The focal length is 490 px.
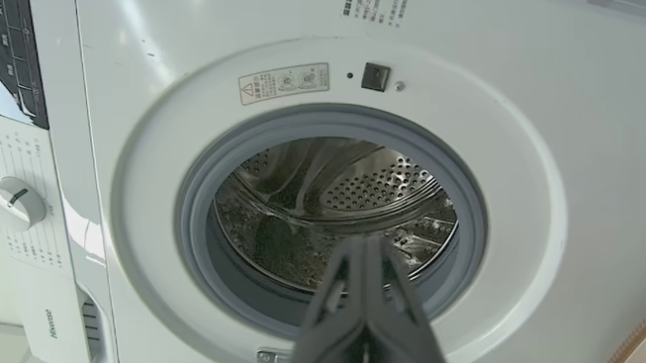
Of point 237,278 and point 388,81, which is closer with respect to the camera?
point 388,81

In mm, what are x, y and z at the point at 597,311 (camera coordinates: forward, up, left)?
(552, -155, -330)

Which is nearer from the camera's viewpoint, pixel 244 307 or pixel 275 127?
pixel 275 127

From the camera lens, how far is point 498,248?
1.741 feet

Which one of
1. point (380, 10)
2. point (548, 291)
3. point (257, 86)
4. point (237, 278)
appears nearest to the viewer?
point (380, 10)

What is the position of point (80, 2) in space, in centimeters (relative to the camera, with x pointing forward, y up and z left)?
(40.6, 14.0, 19.0)

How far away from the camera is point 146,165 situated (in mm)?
501

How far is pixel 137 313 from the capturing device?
0.602 metres

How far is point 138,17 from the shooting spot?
405 mm

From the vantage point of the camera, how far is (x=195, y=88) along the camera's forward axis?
1.473 feet

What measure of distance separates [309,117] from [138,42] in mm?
153

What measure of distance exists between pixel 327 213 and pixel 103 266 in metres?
0.501

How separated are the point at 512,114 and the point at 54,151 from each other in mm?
437

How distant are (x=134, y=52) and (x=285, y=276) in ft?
1.336

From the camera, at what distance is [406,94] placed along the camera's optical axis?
44.3 centimetres

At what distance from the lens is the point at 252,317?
2.029 feet

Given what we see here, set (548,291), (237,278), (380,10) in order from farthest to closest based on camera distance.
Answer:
(237,278) → (548,291) → (380,10)

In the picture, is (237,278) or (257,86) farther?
(237,278)

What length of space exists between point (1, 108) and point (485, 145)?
460mm

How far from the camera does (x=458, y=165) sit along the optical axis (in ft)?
1.579

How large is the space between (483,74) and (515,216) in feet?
0.572

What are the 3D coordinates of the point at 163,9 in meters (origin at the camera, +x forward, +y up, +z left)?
(0.399, 0.133, 0.123)

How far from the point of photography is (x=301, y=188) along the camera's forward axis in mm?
963
